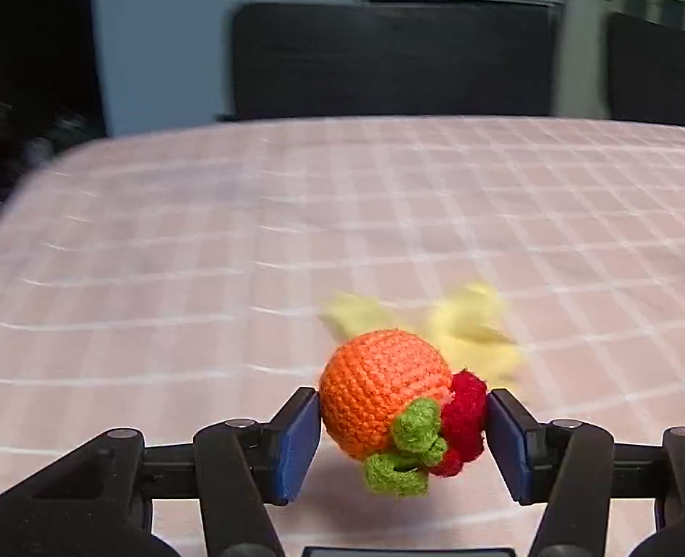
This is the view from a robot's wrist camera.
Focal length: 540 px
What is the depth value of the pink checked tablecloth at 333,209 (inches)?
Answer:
About 16.3 inches.
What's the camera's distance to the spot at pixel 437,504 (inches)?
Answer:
About 7.9 inches.
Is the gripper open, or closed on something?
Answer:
Closed on a crocheted item
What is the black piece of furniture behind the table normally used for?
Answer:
It looks like a chair, which is used for sitting on.
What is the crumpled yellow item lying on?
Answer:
The pink checked tablecloth
